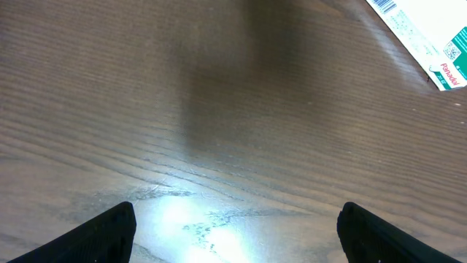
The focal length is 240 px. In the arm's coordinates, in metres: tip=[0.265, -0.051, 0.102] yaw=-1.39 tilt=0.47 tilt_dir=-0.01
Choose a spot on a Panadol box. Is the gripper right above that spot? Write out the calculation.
Panadol box: pixel (427, 22)
Spot straight below the gripper: (222, 170)
Gap right in the image: about 0.190 m
Gap up in the image: about 0.138 m
Image right, in the arm's axes = (cos(yaw), sin(yaw)) = (cos(-1.39), sin(-1.39)) = (0.180, -0.984)
Image up, in the arm's axes = (-sin(yaw), cos(yaw)) = (0.984, 0.180)
Move = gap right * image right + gap up * image up = 0.190 * (0.180, -0.984) + 0.138 * (0.984, 0.180) = (0.170, -0.162) m
New position = tip + move = (0.265, -0.051) + (0.170, -0.162) = (0.435, -0.213) m
Distance to move = sqrt(0.170^2 + (-0.162)^2) = 0.235 m
Lined up (within 0.02 m)? 0.235 >= 0.02, so no
